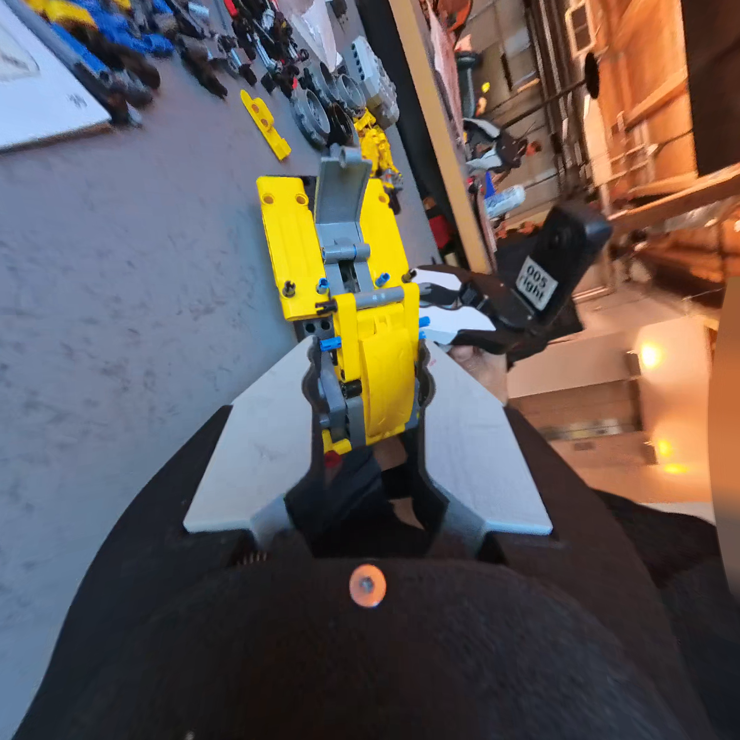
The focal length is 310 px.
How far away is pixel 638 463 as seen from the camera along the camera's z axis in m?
4.728

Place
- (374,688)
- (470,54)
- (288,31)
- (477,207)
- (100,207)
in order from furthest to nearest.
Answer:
(470,54) → (477,207) → (288,31) → (100,207) → (374,688)

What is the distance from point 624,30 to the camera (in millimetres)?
4660

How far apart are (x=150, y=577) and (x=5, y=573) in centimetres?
4.9

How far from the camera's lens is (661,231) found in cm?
442.2

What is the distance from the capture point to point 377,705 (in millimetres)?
39

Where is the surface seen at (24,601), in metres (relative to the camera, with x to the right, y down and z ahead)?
(-0.080, 0.054, 0.072)

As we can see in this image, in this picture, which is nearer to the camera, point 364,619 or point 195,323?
point 364,619

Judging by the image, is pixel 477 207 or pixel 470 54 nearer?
pixel 477 207

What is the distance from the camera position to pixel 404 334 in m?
0.145

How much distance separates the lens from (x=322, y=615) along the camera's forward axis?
1.83 inches

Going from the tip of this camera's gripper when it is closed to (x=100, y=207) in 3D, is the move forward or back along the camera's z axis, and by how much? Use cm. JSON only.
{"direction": "back", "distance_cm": 4.6}

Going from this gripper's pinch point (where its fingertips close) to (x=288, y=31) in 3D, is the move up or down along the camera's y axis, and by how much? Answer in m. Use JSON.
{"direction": "up", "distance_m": 0.252}

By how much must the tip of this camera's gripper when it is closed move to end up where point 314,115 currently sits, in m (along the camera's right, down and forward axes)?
(-0.044, -0.187, 0.094)

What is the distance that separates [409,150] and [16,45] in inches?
25.10

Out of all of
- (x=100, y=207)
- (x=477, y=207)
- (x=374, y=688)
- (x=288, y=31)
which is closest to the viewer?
(x=374, y=688)

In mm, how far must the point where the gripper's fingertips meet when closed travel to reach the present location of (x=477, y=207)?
631

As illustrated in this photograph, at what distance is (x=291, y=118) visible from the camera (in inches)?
9.24

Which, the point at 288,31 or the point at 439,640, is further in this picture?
the point at 288,31

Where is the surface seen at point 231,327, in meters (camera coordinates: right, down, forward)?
(-0.063, -0.019, 0.141)

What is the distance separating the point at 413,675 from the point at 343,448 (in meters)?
0.115

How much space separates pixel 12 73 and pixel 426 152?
0.632 metres

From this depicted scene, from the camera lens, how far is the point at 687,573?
207mm

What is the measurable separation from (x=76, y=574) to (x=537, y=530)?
0.113 metres

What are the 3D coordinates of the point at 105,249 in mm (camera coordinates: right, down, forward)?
(-89, -41, 105)

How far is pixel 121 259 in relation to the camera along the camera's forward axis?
108mm

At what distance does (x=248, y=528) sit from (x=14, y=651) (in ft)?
0.209
